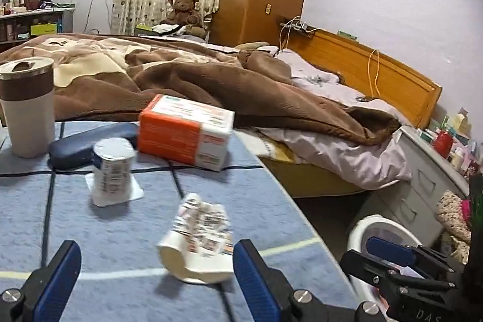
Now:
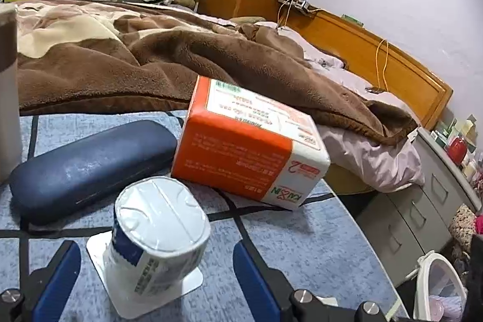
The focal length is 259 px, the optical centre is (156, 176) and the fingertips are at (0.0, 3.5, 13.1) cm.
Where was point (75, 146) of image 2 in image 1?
[85, 134]
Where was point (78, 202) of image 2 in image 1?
[84, 159]
